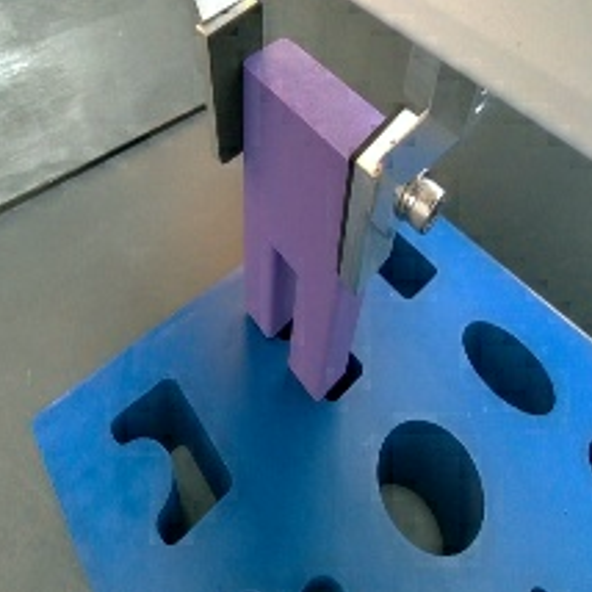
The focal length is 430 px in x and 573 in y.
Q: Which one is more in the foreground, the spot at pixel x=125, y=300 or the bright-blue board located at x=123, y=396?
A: That would be the bright-blue board located at x=123, y=396.
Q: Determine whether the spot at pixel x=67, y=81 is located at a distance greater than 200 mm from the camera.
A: Yes.
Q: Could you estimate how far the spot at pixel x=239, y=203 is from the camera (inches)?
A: I'd estimate 13.3 in.
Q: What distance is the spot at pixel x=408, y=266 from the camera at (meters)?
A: Estimated at 0.260 m.
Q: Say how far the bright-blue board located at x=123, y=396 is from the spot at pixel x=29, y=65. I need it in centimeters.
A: About 25.5 cm, straight-line.
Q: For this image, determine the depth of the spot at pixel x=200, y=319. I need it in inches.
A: The spot at pixel x=200, y=319 sits about 8.4 in away.
